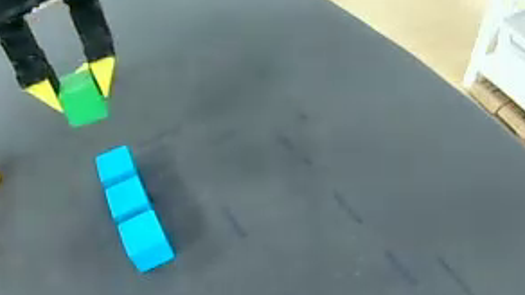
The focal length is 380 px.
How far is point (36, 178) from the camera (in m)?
0.348
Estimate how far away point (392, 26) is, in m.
1.760
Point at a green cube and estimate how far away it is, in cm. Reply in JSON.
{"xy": [83, 103], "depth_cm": 26.0}
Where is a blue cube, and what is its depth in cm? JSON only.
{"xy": [144, 238], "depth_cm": 26.5}
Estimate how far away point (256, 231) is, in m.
0.296
